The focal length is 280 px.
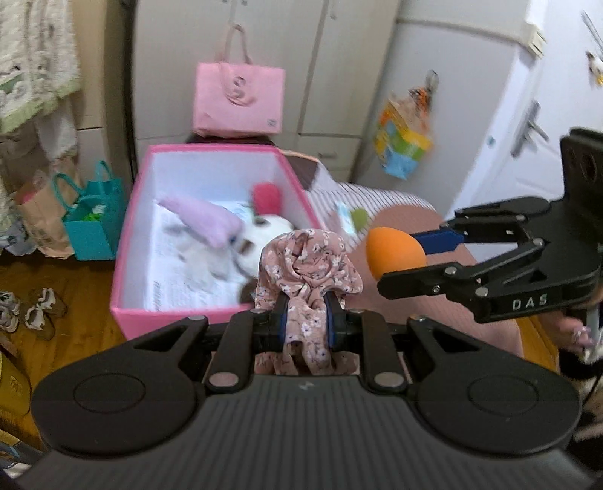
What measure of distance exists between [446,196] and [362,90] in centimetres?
63.7

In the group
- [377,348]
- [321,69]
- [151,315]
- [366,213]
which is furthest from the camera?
[321,69]

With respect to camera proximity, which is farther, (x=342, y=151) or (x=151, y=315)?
(x=342, y=151)

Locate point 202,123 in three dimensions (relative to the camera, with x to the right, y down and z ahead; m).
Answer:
(-0.349, -0.372, 0.865)

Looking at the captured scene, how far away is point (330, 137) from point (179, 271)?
3.616ft

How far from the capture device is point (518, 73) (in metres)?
0.550

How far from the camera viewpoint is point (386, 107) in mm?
1035

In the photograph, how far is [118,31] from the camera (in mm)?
749

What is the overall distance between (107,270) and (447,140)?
1475 mm

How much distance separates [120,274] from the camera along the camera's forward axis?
19.7 centimetres

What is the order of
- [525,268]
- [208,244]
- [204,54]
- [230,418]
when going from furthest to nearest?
[204,54]
[208,244]
[525,268]
[230,418]

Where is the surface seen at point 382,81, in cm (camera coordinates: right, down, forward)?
(36.8, -71.9, 116.1)

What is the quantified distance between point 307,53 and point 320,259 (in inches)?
42.85

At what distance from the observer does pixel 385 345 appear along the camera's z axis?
0.250ft

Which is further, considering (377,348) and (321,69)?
(321,69)

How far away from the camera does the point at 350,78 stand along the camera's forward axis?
3.597 feet

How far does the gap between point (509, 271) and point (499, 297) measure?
0.090ft

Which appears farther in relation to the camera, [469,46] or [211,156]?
[469,46]

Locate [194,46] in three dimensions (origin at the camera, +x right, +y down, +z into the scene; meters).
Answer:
(-0.390, -0.663, 0.782)

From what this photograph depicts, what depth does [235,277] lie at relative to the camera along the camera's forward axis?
1.169ft

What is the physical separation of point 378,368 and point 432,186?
100.1 centimetres

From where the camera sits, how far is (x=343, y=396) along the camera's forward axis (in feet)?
0.176

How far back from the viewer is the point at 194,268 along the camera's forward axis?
0.314m
